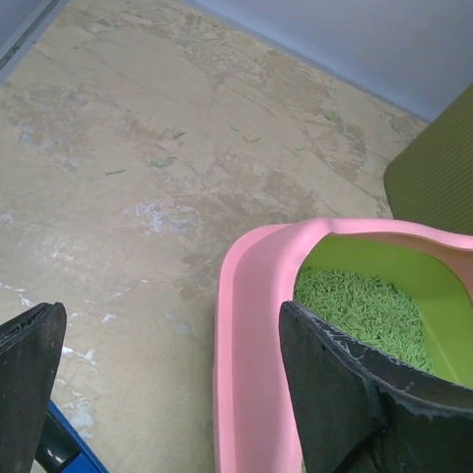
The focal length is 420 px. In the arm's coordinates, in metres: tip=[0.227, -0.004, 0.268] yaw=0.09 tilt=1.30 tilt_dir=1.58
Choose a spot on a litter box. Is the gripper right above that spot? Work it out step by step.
Litter box: at (457, 271)
Where the gripper would land: (107, 393)
Offset right in the image ≈ 0.311 m
Offset up in the image ≈ 0.106 m
Image right, in the arm's axes = (cos(yaw), sin(yaw)) = (cos(0.09), sin(0.09)) = (0.996, 0.090)
Image up, in the arm's axes = (-sin(yaw), cos(yaw)) = (-0.090, 0.996)
Move = offset right * image right + offset up * image up = 0.311 * (0.996, 0.090) + 0.106 * (-0.090, 0.996) = (0.300, 0.134) m
Goal = tip + move = (0.227, -0.004) + (0.300, 0.134) = (0.527, 0.130) m
Length of the move = sqrt(0.300^2 + 0.134^2) = 0.329 m
Lined up (within 0.02 m)? 0.329 >= 0.02, so no
